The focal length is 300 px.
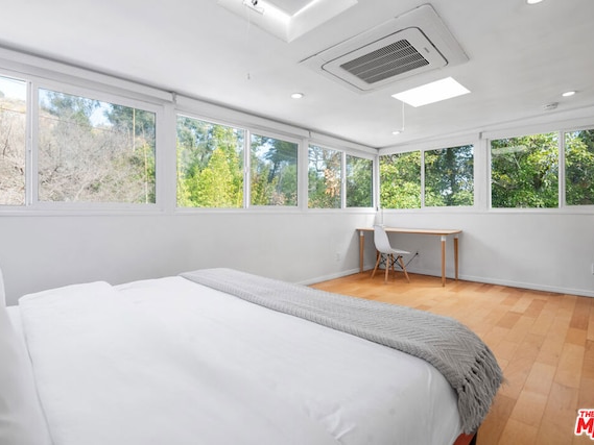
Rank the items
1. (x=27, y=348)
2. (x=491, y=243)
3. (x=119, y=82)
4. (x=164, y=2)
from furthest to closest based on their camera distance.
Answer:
(x=491, y=243), (x=119, y=82), (x=164, y=2), (x=27, y=348)

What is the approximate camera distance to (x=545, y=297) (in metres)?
3.76

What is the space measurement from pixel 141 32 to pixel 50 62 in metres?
0.89

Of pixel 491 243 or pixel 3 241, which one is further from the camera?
pixel 491 243

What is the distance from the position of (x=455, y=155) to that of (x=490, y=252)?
1566 mm

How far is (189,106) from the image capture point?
305 centimetres

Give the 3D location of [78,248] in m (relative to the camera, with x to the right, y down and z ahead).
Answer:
(-1.77, 0.21, 2.41)

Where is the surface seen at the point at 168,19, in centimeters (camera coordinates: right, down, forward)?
(-78, -124, 182)

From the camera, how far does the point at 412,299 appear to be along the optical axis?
3.64 meters

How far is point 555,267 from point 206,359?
4726 millimetres

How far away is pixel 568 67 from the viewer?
2.52 metres

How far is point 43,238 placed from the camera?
2.26 meters

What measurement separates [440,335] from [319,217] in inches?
137

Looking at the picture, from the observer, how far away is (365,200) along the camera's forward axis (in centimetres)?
562

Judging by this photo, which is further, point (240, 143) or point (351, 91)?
point (240, 143)

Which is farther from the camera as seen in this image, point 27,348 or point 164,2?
point 164,2

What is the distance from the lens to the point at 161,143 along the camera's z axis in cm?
294

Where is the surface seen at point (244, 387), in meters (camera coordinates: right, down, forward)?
(-0.14, 0.44, 0.80)

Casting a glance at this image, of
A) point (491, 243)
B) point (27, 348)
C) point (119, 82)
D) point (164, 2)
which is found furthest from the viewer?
point (491, 243)

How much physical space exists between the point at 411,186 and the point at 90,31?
15.8ft

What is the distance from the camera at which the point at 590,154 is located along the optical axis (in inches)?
149

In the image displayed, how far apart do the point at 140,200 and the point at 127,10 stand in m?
1.58

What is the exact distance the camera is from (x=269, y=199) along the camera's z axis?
3997mm
